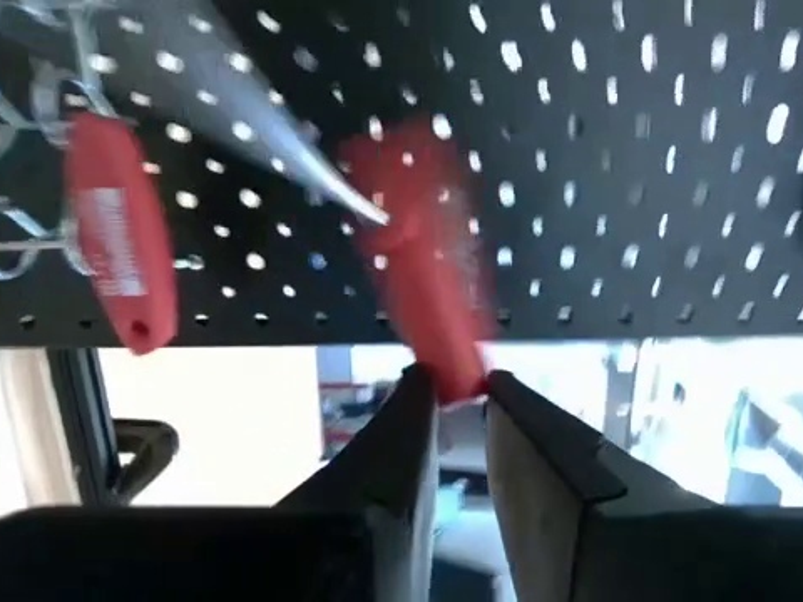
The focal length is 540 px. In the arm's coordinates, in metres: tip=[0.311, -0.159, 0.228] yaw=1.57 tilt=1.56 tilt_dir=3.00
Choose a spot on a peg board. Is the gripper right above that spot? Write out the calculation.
Peg board: at (680, 131)
Going straight down, the gripper lands: left of the image
Offset right in the image ≈ -0.025 m (as if seen from straight overhead; perspective puts the point's pixel right of the landing spot)
Offset up in the image ≈ 0.119 m
Image right, in the arm's axes = (cos(yaw), sin(yaw)) = (cos(1.57), sin(1.57)) = (0.001, 1.000)
Image up, in the arm's axes = (-sin(yaw), cos(yaw)) = (-1.000, 0.001)
Move = offset right · image right + offset up · image up = -0.025 · (0.001, 1.000) + 0.119 · (-1.000, 0.001) = (-0.119, -0.025) m
New position = tip + move = (0.311, -0.159) + (-0.119, -0.025) = (0.192, -0.184) m
Length of the move = √((-0.119)² + (-0.025)²) = 0.122 m
Lined up (within 0.02 m)? 0.122 ≥ 0.02, so no
